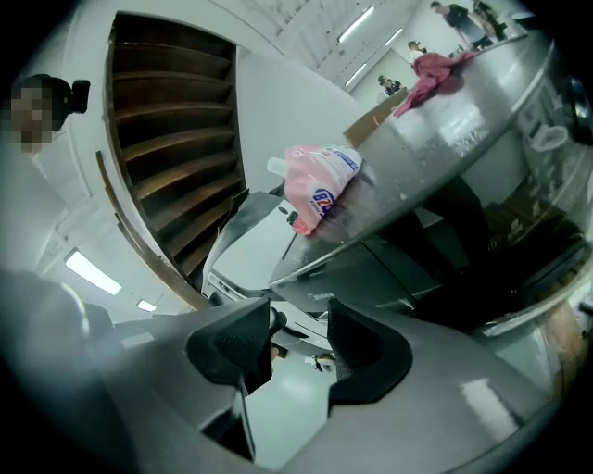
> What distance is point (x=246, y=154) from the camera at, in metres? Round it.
About 1.45 m.
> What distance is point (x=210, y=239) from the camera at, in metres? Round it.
About 1.47 m.
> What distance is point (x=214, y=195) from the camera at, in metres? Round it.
About 1.31 m.
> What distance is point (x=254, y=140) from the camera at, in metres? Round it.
About 1.34 m.
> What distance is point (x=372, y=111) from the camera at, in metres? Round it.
About 0.64 m.
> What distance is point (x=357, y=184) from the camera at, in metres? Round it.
About 0.19 m.
